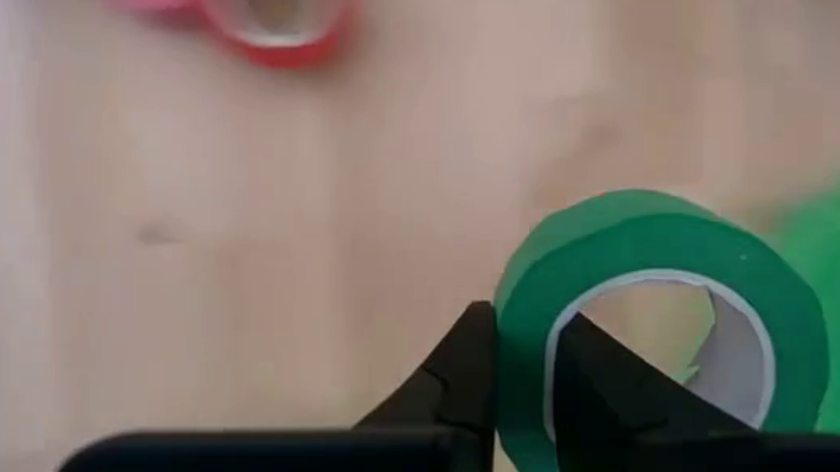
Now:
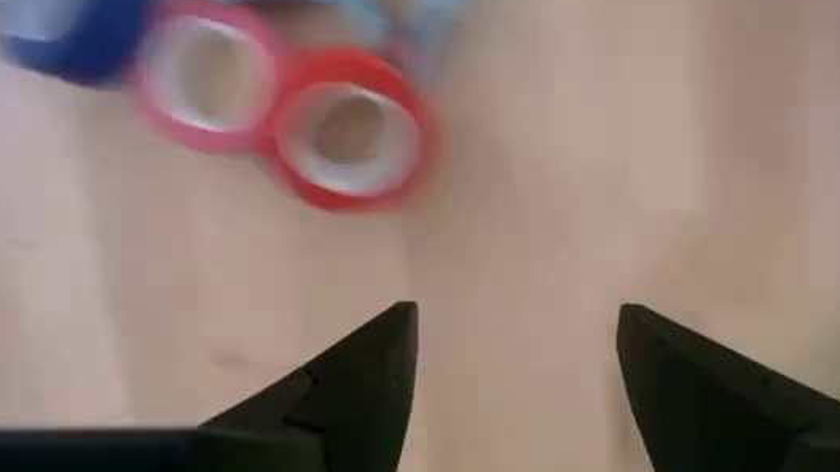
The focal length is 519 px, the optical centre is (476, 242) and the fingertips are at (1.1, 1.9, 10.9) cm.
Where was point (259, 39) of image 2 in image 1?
out of view
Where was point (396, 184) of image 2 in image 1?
[315, 39]
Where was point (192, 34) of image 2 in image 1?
out of view
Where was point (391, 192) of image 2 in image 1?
[310, 47]
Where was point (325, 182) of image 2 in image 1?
[248, 39]
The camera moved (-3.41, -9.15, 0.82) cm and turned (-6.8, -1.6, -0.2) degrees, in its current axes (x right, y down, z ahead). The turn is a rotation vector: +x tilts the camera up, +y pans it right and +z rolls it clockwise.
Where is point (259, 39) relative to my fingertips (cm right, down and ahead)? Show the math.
In image 1: out of view, so can't triangulate
Depth by eye ~ 20.1 cm
Right of the camera = (x - centre x) * depth / focal length = (259 - 476) * 20.1 / 519 = -8.4 cm
Down from the camera = (y - centre y) * depth / focal length = (39 - 242) * 20.1 / 519 = -7.9 cm
From the fingertips = (right, down, depth) - fingertips = (-8.4, -7.9, 20.1) - (1.1, 1.9, 10.9) = (-9.5, -9.8, 9.2) cm
Between the fingers? no
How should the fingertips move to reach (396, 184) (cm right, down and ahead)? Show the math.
In image 1: (315, 39)
Lens distortion: small
Without the rotation = (315, 39) rotated by (6.8, 1.6, 0.2) degrees = (323, -34)
Parallax in y = -34 - 184 = -218 px
Pixels from centre = -34 - 242 = -276 px
Depth = (focal length * move down - pixels from centre * move ahead) / parallax = (519 * (-9.15) - (-276) * 0.82) / (-218) = (-4748.85 - (-226.32)) / (-218) = -4522.53 / (-218) = 20.7 cm
Right of the camera = (x - centre x) * depth / focal length = (396 - 476) * 20.7 / 519 = -3.2 cm
Down from the camera = (y - centre y) * depth / focal length = (184 - 242) * 20.7 / 519 = -2.3 cm
From the fingertips = (right, down, depth) - fingertips = (-3.2, -2.3, 20.7) - (1.1, 1.9, 10.9) = (-4.3, -4.2, 9.8) cm
Between the fingers? no
